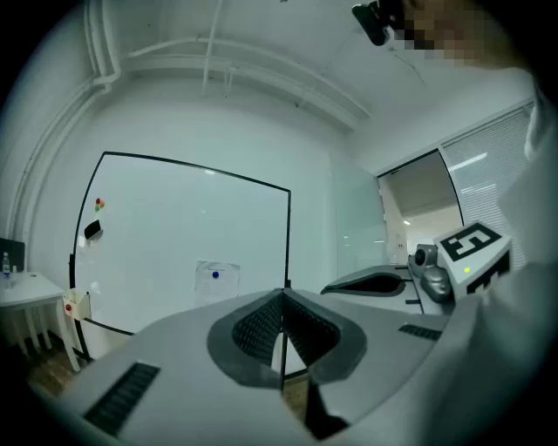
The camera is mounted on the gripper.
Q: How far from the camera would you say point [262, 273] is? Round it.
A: 64 centimetres.
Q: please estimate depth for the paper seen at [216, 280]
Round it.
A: 53 centimetres.
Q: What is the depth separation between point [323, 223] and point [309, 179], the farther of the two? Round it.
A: 24 centimetres.
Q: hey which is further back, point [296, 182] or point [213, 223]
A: Point [296, 182].
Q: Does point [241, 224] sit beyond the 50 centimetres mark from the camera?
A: Yes.
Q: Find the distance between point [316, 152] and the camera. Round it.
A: 141 centimetres.
